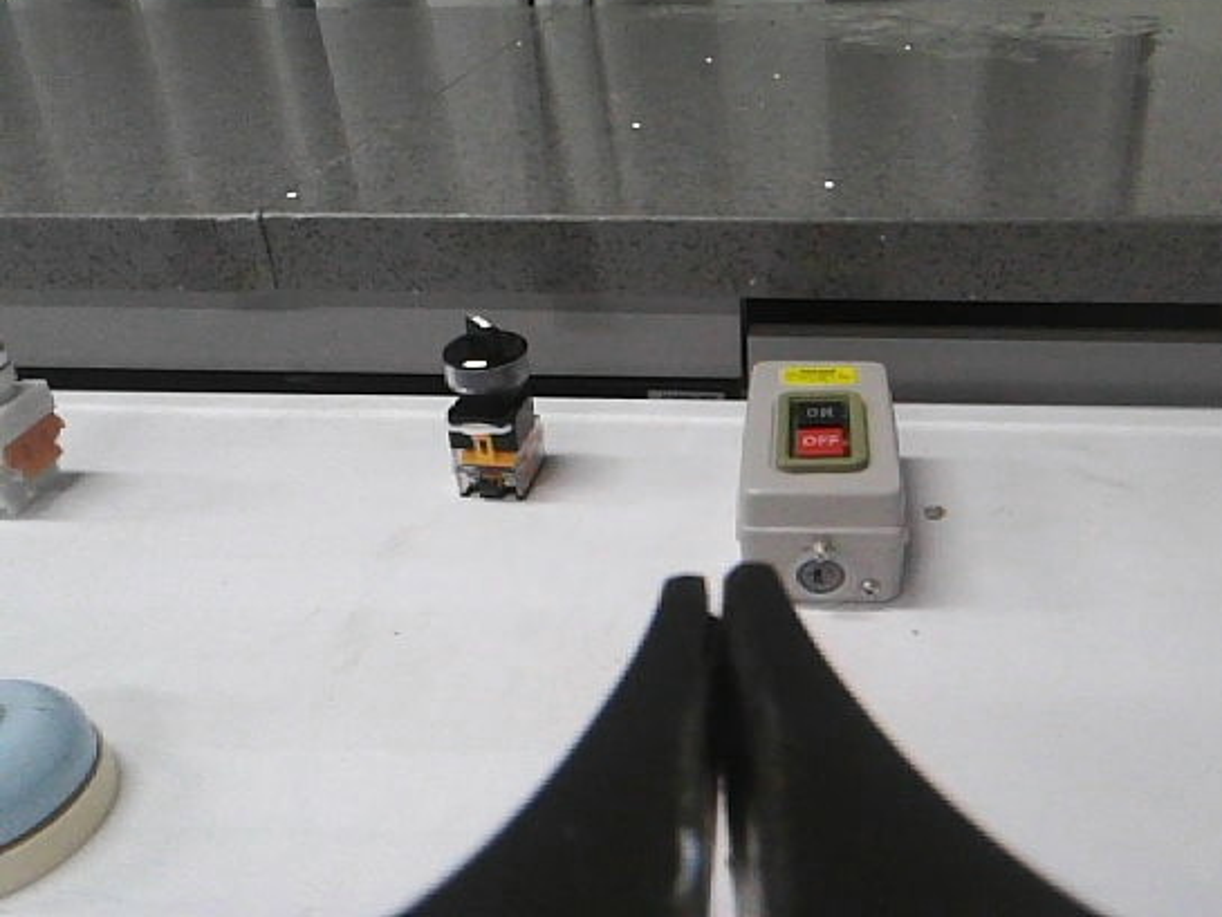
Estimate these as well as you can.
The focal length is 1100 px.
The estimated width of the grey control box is 5.5 centimetres.
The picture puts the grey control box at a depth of 37.6 centimetres.
